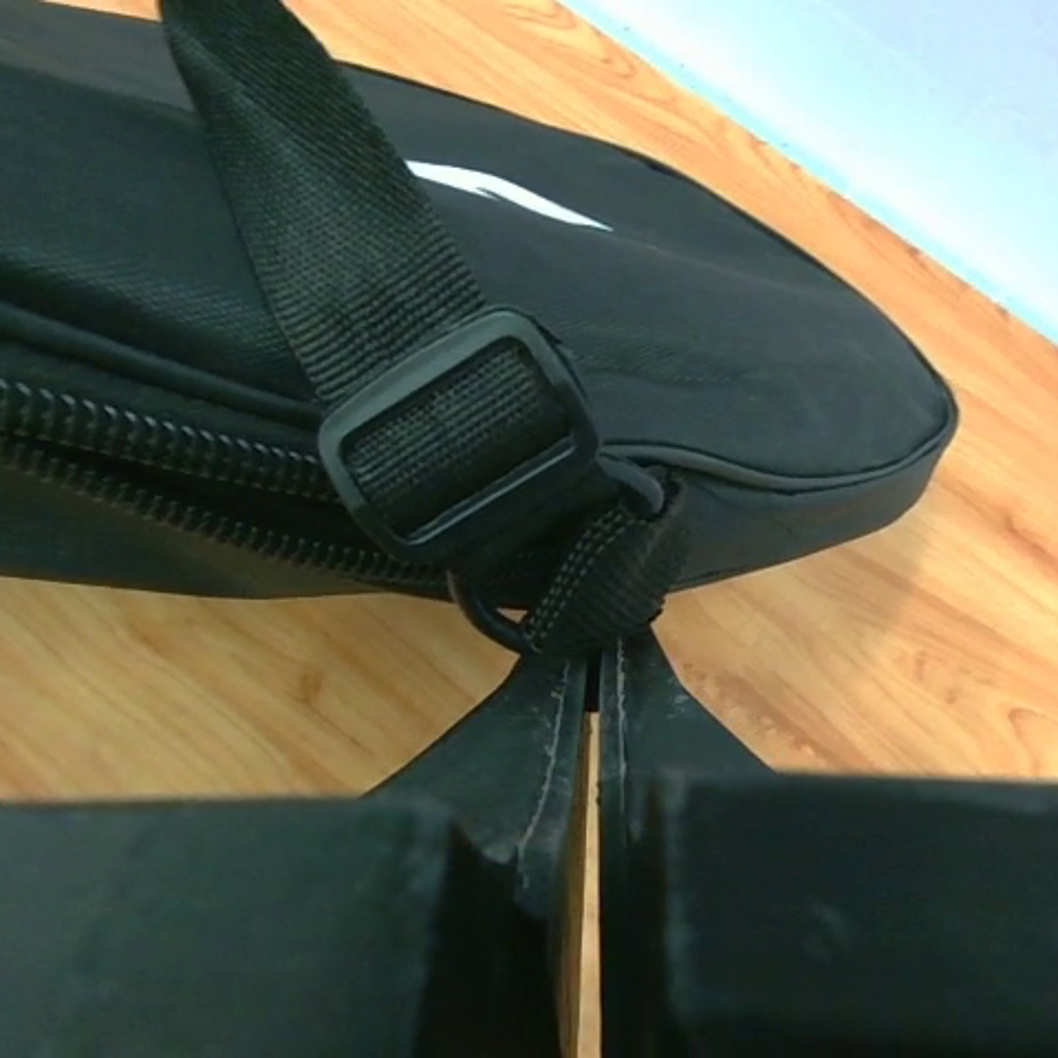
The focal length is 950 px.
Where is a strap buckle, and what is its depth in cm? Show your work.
Pixel: (530, 494)
Endpoints: (349, 510), (578, 381)
Size in the image = sqrt((578 - 349)**2 + (510 - 381)**2) = 263 px
True size ~ 2.7 cm
Distance = focal length * true size / size in the image = 950 * 2.7 / 263 = 9.8 cm
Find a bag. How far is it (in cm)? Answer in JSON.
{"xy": [166, 309], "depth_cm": 9.4}
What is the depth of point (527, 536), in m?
0.109
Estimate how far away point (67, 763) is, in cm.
20.4
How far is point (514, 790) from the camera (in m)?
0.081
